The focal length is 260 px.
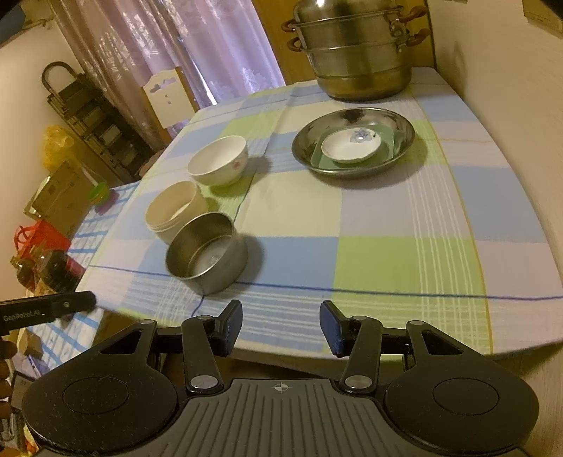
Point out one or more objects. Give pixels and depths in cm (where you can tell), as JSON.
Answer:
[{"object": "small white saucer", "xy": [351, 145], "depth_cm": 43.8}, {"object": "tall stacked steel steamer pot", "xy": [355, 49], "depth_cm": 43.3}, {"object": "white ceramic bowl", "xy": [219, 160]}, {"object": "cream round tub", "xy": [176, 210]}, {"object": "steel bowl", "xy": [207, 252], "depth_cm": 39.8}, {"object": "steel plate", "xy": [306, 141], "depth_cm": 46.0}]

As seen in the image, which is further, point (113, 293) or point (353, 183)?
point (113, 293)

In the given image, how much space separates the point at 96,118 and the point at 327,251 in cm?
253.7

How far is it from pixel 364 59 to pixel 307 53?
0.513ft

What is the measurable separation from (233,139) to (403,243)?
38.2 cm

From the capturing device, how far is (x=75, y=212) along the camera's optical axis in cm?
138.8

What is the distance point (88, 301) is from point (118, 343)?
0.698ft

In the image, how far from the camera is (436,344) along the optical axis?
0.073 m

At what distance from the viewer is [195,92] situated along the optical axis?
1.603 m

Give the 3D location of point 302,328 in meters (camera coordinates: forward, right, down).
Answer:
(0.274, 0.025, 0.092)

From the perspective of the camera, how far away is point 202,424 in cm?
4.2

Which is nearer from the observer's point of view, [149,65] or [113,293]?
[113,293]

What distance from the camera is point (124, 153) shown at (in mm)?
2085

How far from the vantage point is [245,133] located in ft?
2.054

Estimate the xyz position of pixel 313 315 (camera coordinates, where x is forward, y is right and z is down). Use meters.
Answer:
(0.279, 0.037, 0.079)

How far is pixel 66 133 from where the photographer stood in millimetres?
1435

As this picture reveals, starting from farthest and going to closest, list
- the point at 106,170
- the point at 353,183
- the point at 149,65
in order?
the point at 106,170 > the point at 149,65 > the point at 353,183

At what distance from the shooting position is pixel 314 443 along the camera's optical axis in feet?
0.128
